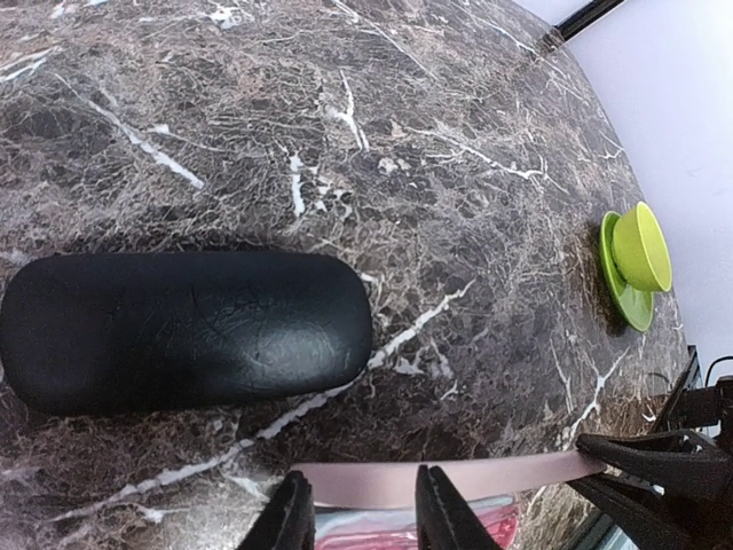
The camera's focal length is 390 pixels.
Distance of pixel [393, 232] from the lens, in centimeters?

24.1 cm.

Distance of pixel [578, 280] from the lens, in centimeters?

34.8 cm.

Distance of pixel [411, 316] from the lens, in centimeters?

23.0 cm.

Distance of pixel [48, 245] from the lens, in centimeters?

14.0 cm.

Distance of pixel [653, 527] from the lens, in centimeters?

11.4 cm.

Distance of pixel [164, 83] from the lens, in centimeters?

18.9 cm.

